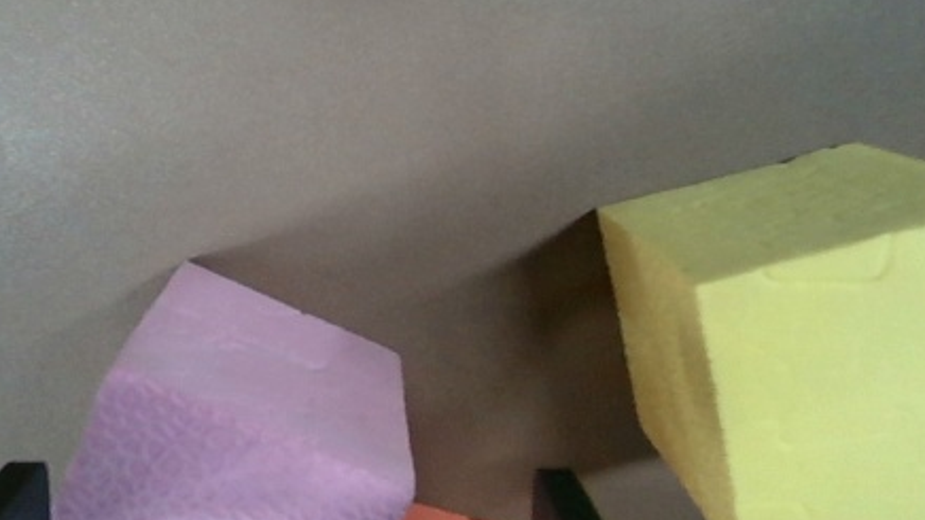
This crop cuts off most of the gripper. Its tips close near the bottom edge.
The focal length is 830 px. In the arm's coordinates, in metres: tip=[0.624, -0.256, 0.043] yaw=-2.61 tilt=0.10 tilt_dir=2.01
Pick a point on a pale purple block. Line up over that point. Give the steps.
Pale purple block: pixel (234, 497)
Going straight down, the gripper lands at: (292, 511)
Error right in the image ≈ -0.008 m
Error up in the image ≈ 0.014 m
Image right, in the arm's axes = (cos(yaw), sin(yaw)) = (cos(-2.61), sin(-2.61)) = (-0.862, -0.507)
Image up, in the arm's axes = (-sin(yaw), cos(yaw)) = (0.507, -0.862)
Move = error right · image right + error up · image up = -0.008 · (-0.862, -0.507) + 0.014 · (0.507, -0.862) = (0.014, -0.008) m
Goal = tip + move = (0.624, -0.256) + (0.014, -0.008) = (0.638, -0.264) m
Length of the move = √(0.014² + (-0.008)²) = 0.016 m
Lined up to begin with (within 0.02 m)? 0.016 < 0.02, so yes
